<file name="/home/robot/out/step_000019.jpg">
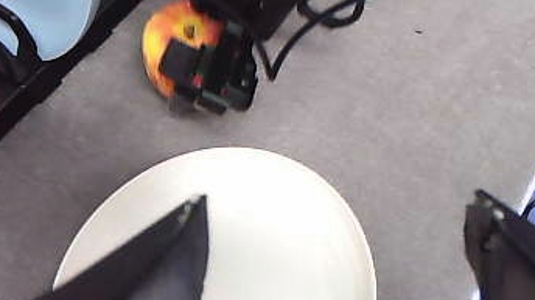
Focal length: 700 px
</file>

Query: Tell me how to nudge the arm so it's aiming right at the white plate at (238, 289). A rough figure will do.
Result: Left: 7 cm, then down: 22 cm
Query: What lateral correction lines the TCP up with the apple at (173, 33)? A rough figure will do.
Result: Left: 12 cm
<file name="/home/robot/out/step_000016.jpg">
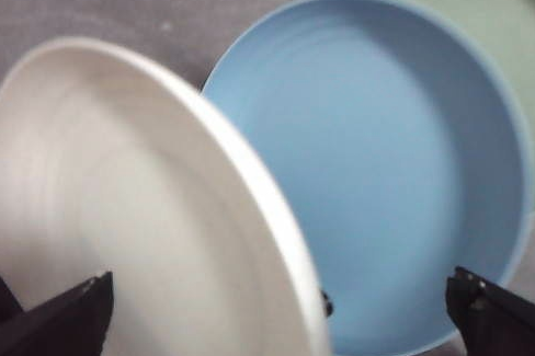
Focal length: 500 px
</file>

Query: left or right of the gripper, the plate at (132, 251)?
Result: Left
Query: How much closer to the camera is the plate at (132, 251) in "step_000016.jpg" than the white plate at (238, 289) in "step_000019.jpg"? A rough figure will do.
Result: 23 cm
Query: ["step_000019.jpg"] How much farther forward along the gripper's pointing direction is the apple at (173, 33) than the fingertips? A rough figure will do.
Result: 36 cm
